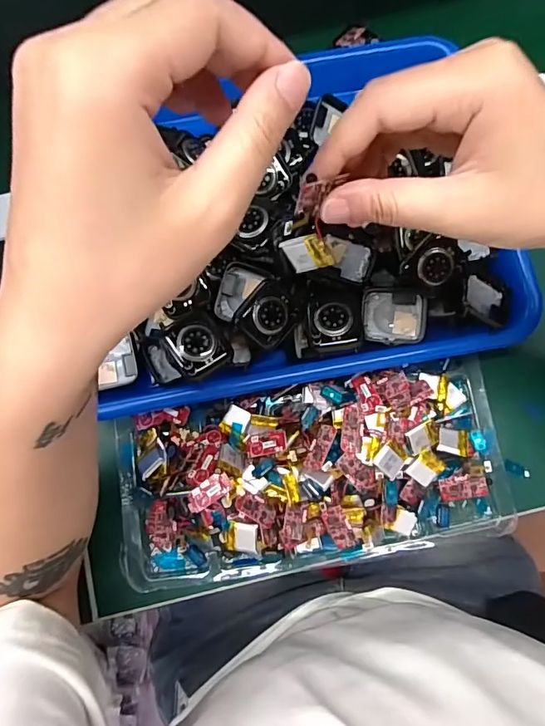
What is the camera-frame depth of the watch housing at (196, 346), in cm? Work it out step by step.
Edges: (182, 318), (210, 373)
Physical size across the line of sight ≈ 4.0 cm
Size in pixels = sqrt((210 - 182)^2 + (373 - 318)^2) = 62 px
Focal length ≈ 470 px
Distance from the camera = focal length * physical size / size in pixels = 470 * 4.0 / 62 = 30.3 cm
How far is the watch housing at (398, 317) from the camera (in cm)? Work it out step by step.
Edges: (362, 317), (427, 317)
Physical size across the line of sight ≈ 4.4 cm
Size in pixels = 427 - 362 = 65 px
Distance from the camera = focal length * physical size / size in pixels = 470 * 4.4 / 65 = 31.8 cm
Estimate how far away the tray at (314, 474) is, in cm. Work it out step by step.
Edges: (121, 512), (498, 444)
Physical size across the line of sight ≈ 25.8 cm
Size in pixels = sqrt((498 - 121)^2 + (512 - 444)^2) = 383 px
Distance from the camera = focal length * physical size / size in pixels = 470 * 25.8 / 383 = 31.7 cm
